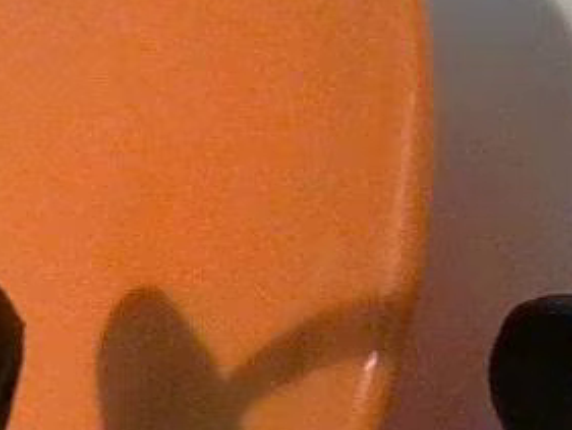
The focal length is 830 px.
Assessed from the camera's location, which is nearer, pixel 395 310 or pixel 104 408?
pixel 395 310

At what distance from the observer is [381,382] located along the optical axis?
0.085 m

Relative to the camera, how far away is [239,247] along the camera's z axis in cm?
10.6

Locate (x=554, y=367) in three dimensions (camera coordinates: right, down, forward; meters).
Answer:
(0.028, 0.016, 0.089)

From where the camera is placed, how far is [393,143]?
0.302ft

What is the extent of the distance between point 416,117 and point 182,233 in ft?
0.129

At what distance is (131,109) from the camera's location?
0.432ft

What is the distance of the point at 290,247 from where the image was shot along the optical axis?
99mm

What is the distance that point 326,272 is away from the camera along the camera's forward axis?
92mm

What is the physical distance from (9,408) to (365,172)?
4.8cm

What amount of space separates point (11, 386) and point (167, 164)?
0.143 ft

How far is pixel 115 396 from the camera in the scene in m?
0.116

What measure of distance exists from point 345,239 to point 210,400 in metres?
0.027

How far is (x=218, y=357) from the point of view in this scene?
102mm

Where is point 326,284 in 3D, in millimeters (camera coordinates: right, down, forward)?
(4, 8, 92)

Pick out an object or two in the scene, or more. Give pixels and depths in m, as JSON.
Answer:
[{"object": "plate", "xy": [106, 145], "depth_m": 0.133}]
